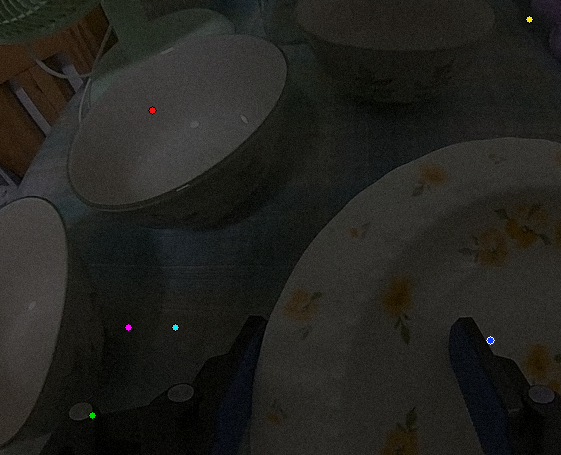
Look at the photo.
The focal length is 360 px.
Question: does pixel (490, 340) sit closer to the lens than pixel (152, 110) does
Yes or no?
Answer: yes

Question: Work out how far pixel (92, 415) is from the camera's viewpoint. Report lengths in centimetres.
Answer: 6.9 centimetres

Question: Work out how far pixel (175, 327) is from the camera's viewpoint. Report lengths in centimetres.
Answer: 18.2 centimetres

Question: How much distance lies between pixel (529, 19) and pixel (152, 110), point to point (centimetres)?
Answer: 37.0 centimetres

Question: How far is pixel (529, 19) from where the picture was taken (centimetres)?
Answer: 26.6 centimetres

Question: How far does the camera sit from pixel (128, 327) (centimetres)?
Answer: 18.9 centimetres

